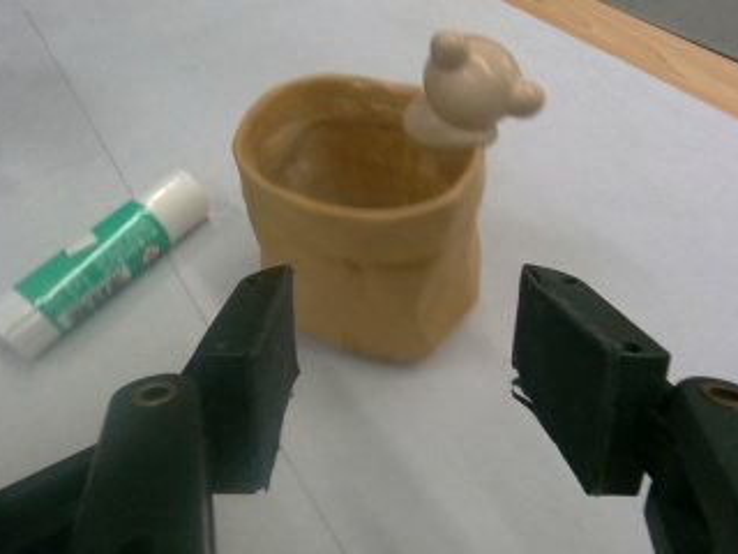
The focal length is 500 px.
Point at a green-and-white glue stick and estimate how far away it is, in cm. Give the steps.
Pixel: (38, 310)
Endpoints: (2, 338), (194, 183)
Span in the image = √((194 - 2)² + (338 - 183)²) = 247 px
True span ≈ 9.3 cm
Distance = focal length · true span / span in the image = 500 · 9.3 / 247 = 18.8 cm
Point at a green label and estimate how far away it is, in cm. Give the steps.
Pixel: (86, 273)
Endpoints: (40, 308), (158, 219)
Span in the image = √((158 - 40)² + (308 - 219)²) = 148 px
True span ≈ 5.5 cm
Distance = focal length · true span / span in the image = 500 · 5.5 / 148 = 18.6 cm
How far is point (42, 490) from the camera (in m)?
0.061
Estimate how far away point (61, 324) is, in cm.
18.9
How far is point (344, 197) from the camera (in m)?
0.204
